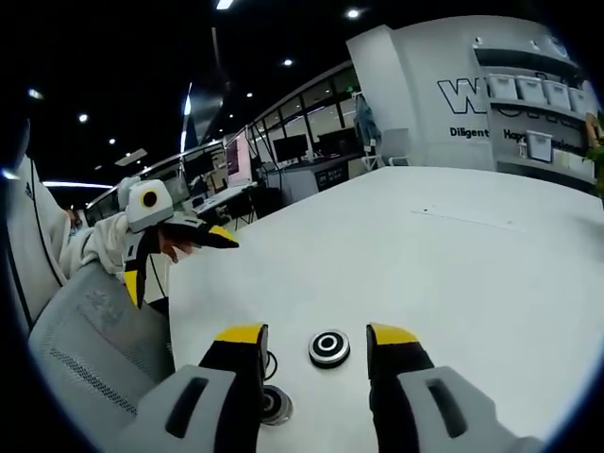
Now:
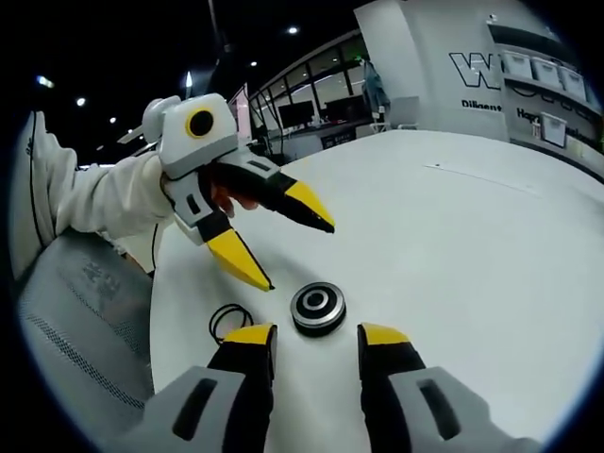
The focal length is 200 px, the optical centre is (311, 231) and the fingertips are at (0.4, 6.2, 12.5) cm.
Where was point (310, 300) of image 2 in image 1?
[323, 343]
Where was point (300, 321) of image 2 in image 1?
[315, 357]
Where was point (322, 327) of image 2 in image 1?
[333, 363]
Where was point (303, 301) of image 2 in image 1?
[318, 343]
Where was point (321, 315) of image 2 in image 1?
[332, 354]
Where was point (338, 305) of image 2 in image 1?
[344, 346]
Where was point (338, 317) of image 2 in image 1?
[345, 355]
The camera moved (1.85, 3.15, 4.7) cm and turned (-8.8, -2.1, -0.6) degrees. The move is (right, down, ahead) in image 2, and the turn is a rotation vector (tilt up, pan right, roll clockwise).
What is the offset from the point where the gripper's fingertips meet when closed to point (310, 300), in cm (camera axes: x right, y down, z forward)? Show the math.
Match in image 1: (323, 343)
Lens distortion: too large to triangulate
Depth by eye ≈ 14.4 cm
Right of the camera ≈ -0.1 cm
Down from the camera ≈ 5.2 cm
From the fingertips = (right, down, depth) − fingertips = (-0.1, 5.2, 14.4) − (0.4, 6.2, 12.5) = (-0.5, -1.0, 1.9) cm
Between the fingers? no
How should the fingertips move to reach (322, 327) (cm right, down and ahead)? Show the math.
Match in image 1: (333, 363)
Lens distortion: too large to triangulate
Depth by eye ≈ 12.9 cm
Right of the camera ≈ 0.8 cm
Down from the camera ≈ 6.8 cm
From the fingertips = (right, down, depth) − fingertips = (0.8, 6.8, 12.9) − (0.4, 6.2, 12.5) = (0.4, 0.6, 0.4) cm
Between the fingers? yes
